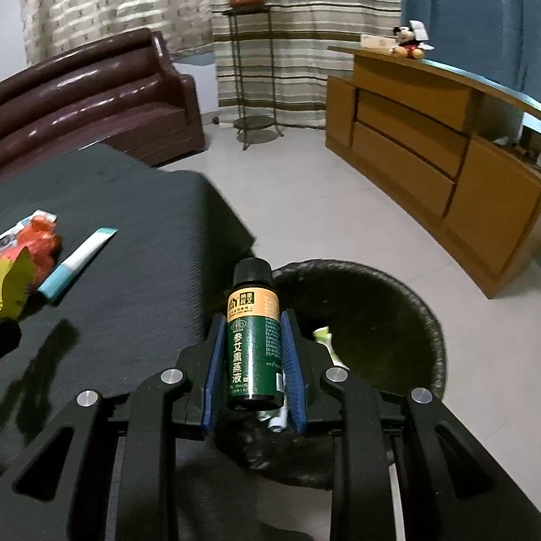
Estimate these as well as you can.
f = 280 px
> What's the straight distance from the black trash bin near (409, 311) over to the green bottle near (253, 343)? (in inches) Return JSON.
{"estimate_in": 8.7}
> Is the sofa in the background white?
No, it is dark reddish-brown.
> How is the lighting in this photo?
The room is dimly lit, but the main objects are still easy to see.
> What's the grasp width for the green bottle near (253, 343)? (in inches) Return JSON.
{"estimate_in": 0.8}
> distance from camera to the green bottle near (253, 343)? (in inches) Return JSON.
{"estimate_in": 3.8}
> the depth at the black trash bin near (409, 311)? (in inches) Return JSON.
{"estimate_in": 9.8}
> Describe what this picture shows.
A black gripper holds a small green bottle with a black cap over a dark bin beside a covered table, with a sofa, curtains and a wooden cabinet in the background.
